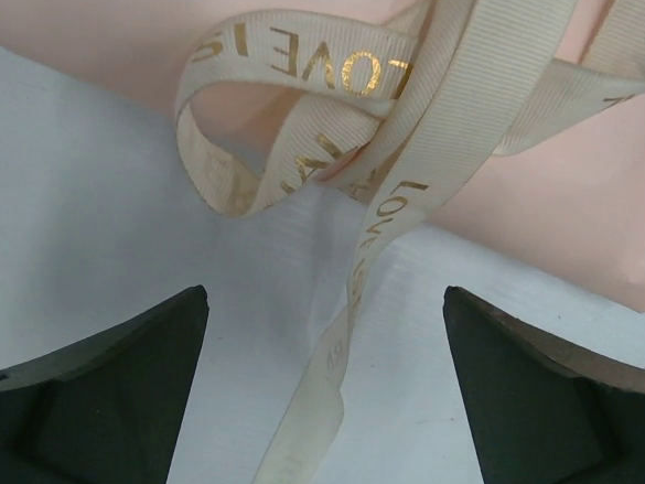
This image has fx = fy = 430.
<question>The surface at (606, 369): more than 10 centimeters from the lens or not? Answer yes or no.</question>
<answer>no</answer>
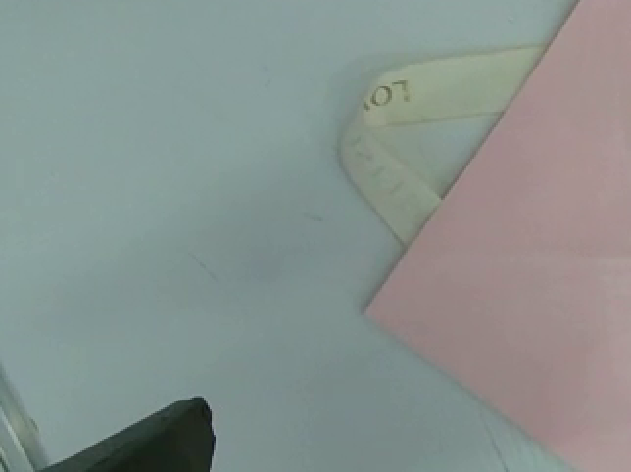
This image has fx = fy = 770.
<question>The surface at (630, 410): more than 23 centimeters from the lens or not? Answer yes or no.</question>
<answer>yes</answer>
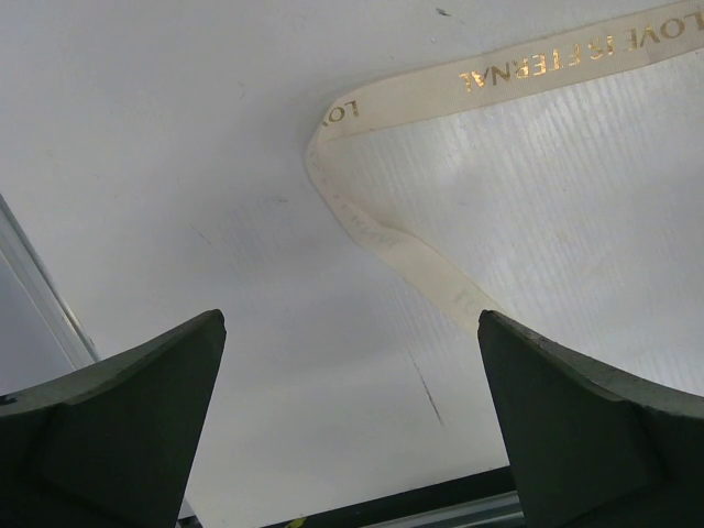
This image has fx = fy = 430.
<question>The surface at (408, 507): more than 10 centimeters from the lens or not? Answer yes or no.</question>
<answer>yes</answer>
